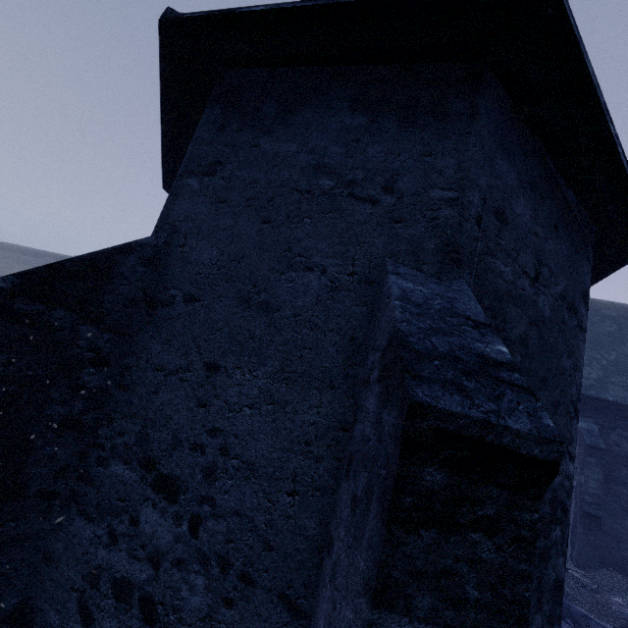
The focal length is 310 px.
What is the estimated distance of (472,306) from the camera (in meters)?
2.25

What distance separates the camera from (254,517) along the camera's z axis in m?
2.34

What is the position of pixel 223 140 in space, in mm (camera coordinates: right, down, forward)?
(-1017, -1940, 3518)

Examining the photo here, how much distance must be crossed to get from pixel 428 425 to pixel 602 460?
17038 mm

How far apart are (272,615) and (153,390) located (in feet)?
6.33

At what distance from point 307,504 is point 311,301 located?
156cm

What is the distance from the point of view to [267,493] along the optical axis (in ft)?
7.77

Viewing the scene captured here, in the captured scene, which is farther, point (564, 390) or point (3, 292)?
point (564, 390)

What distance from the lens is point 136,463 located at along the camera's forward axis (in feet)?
8.79

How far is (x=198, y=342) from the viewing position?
2867 millimetres

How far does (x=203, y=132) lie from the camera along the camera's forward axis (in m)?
3.63

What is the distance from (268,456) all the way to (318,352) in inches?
35.2

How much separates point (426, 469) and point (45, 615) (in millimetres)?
3335

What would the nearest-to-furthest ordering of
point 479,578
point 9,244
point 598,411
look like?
1. point 479,578
2. point 598,411
3. point 9,244

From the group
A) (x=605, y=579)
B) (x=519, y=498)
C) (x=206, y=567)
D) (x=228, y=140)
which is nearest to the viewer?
(x=519, y=498)

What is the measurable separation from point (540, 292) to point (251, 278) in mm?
3187

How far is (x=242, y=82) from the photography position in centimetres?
371

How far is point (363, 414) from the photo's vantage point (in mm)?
2051

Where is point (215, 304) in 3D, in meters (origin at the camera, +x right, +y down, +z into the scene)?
(-0.92, -0.09, 2.94)

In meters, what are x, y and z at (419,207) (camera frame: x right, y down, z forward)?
(0.92, -0.93, 2.74)

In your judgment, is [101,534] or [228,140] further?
[228,140]

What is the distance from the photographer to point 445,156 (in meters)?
2.82

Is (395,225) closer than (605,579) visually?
Yes
